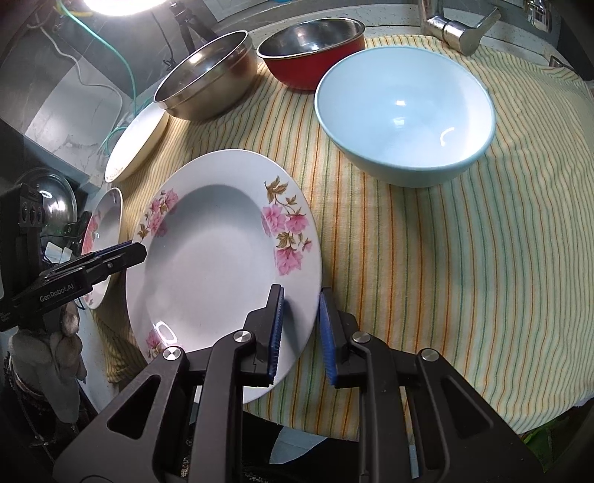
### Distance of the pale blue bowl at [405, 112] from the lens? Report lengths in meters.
about 0.140 m

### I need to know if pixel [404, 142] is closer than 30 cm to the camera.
yep

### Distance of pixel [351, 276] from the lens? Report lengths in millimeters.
about 141 mm

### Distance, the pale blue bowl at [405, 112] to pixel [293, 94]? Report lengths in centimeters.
about 12.5 cm

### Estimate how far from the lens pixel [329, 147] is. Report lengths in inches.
about 6.8 in

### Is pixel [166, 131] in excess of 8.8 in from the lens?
yep

